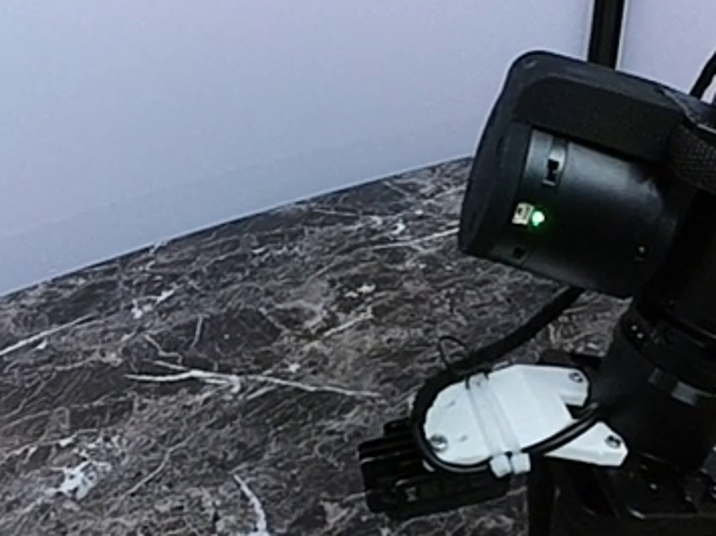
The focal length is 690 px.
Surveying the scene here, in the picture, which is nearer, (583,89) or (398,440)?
(583,89)

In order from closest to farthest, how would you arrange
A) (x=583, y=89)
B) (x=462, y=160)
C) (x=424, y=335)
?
1. (x=583, y=89)
2. (x=424, y=335)
3. (x=462, y=160)

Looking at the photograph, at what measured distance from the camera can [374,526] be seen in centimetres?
33.8

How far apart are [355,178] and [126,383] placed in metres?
0.383

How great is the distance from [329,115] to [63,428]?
41.8cm

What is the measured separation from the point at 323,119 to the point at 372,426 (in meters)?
0.380

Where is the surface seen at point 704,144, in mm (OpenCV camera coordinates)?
(100, -38, 183)

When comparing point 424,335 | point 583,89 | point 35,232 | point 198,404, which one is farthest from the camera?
point 35,232

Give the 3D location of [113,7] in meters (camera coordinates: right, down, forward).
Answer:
(-0.204, -0.221, 0.531)

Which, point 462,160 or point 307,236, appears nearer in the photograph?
point 307,236

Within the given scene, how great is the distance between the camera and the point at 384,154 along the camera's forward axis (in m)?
0.754

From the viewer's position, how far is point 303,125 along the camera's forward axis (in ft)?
2.238

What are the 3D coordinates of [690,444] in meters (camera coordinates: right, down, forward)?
(0.122, 0.063, 0.227)

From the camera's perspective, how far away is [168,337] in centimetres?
48.4

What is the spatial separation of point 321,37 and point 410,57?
113 mm

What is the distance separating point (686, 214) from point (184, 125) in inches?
19.44

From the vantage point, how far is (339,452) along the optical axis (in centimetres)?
38.6

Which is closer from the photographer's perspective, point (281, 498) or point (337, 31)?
point (281, 498)

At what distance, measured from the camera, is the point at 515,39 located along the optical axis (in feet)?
2.605

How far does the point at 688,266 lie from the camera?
0.210 metres

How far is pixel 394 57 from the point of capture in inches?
27.93

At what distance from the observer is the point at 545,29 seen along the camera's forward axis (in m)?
0.816
